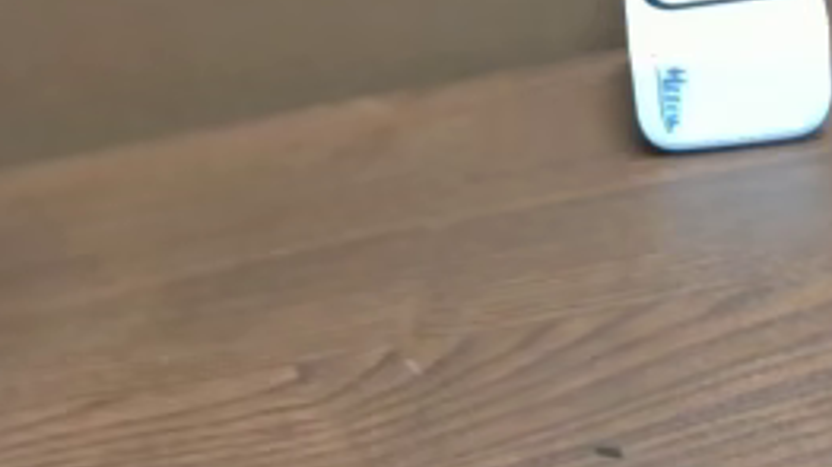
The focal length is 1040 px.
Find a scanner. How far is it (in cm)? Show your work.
Position in the image: (728, 27)
Endpoints: (627, 29), (826, 10)
Apparent size = √((826 - 627)² + (29 - 10)²) = 200 px
True size ≈ 9.0 cm
Depth = focal length × true size / apparent size = 1040 × 9.0 / 200 = 46.8 cm
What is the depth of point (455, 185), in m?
0.52
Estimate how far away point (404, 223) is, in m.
0.50
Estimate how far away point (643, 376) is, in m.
0.37
